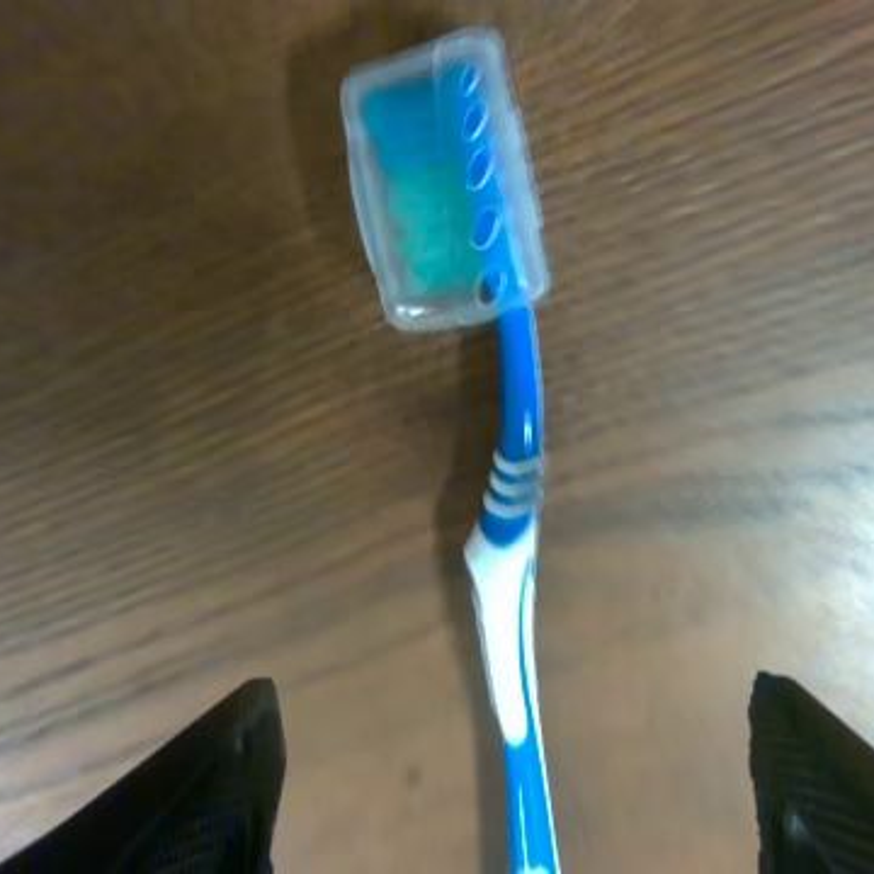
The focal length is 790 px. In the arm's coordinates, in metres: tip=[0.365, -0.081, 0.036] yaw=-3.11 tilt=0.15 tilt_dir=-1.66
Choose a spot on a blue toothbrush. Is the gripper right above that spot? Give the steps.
Blue toothbrush: pixel (438, 142)
Going straight down, the gripper lands at: (493, 580)
Error right in the picture ≈ -0.008 m
Error up in the picture ≈ 0.068 m
Picture right, in the arm's axes = (cos(yaw), sin(yaw)) = (cos(-3.11), sin(-3.11)) = (-1.000, -0.032)
Picture up, in the arm's axes = (-sin(yaw), cos(yaw)) = (0.032, -1.000)
Move = error right × picture right + error up × picture up = -0.008 × (-1.000, -0.032) + 0.068 × (0.032, -1.000) = (0.010, -0.068) m
New position = tip + move = (0.365, -0.081) + (0.010, -0.068) = (0.375, -0.149) m
Distance to move = √(0.010² + (-0.068)²) = 0.069 m
Lined up (within 0.02 m)? 0.069 ≥ 0.02, so no
